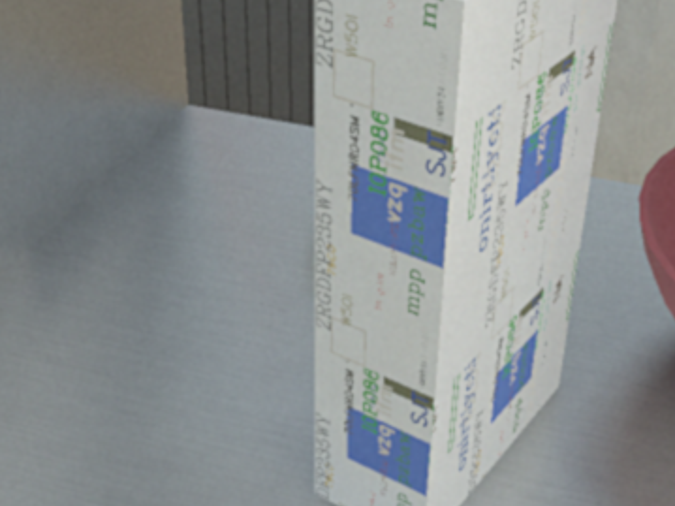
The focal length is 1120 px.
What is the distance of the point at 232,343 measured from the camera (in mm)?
403

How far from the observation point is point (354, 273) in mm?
287

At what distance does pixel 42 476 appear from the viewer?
0.347 metres

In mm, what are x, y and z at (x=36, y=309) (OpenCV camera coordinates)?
(-110, 21, 419)

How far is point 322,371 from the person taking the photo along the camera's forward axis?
0.312 metres

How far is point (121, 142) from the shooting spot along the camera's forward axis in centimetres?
50.8

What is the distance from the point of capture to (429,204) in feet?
0.858

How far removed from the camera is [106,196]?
1.603ft

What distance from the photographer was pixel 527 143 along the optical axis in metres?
0.286

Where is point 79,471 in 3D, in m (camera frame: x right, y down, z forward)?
(-0.078, 0.067, 0.349)

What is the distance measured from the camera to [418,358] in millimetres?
287
